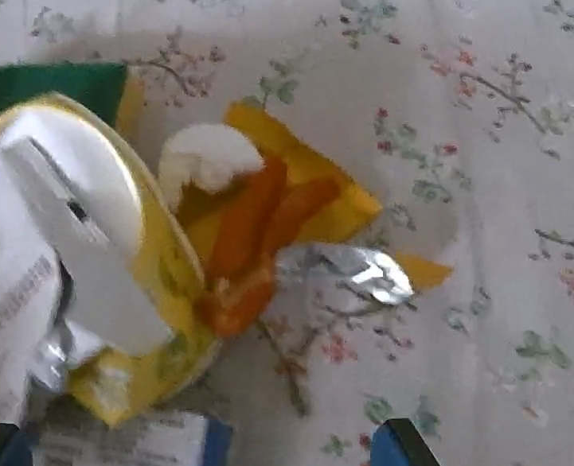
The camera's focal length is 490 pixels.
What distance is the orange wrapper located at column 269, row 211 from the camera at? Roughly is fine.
Approx. 0.20 meters
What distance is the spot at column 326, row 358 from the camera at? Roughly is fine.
Approx. 0.20 meters
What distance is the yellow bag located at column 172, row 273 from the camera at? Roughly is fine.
Approx. 0.15 meters
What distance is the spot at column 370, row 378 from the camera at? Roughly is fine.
Approx. 0.19 meters
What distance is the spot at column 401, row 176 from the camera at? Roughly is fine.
Approx. 0.23 meters
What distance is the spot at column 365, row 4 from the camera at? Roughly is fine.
Approx. 0.27 meters
